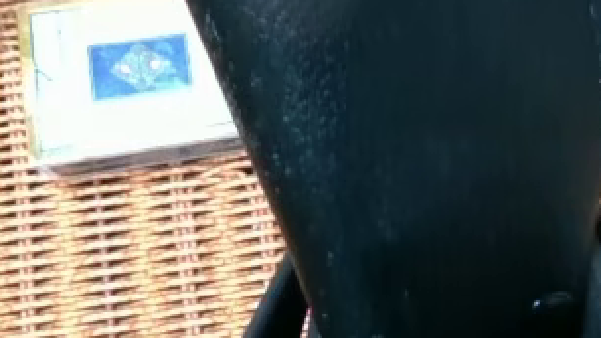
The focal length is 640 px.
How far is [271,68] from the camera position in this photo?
0.072m

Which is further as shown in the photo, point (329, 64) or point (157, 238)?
point (157, 238)

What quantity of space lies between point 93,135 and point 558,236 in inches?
7.45

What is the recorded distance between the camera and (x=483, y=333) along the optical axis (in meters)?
0.086

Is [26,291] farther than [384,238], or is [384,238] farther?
[26,291]

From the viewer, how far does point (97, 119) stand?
0.792 feet

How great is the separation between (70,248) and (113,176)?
3.0 cm

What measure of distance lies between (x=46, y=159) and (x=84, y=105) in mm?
23

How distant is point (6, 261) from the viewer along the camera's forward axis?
245 millimetres

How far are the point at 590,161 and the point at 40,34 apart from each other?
0.722ft

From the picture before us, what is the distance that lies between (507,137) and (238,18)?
0.034 metres

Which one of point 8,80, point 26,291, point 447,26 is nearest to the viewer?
point 447,26

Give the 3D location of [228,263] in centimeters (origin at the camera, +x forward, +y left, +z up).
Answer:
(23.7, 2.5, -3.5)

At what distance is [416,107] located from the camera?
0.238 ft

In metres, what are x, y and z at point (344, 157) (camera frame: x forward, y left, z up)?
(0.075, -0.005, 0.001)

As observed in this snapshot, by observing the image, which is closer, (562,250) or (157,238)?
(562,250)

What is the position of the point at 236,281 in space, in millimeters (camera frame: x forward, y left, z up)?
(234, 22, -41)

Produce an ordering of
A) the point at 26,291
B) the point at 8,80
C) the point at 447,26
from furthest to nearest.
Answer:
the point at 8,80
the point at 26,291
the point at 447,26

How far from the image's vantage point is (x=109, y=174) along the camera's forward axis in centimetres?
25.0

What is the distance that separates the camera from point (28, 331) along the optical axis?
23.6 centimetres

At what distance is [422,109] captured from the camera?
0.238ft

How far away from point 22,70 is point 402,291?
206 millimetres

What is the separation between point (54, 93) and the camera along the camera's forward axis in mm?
245
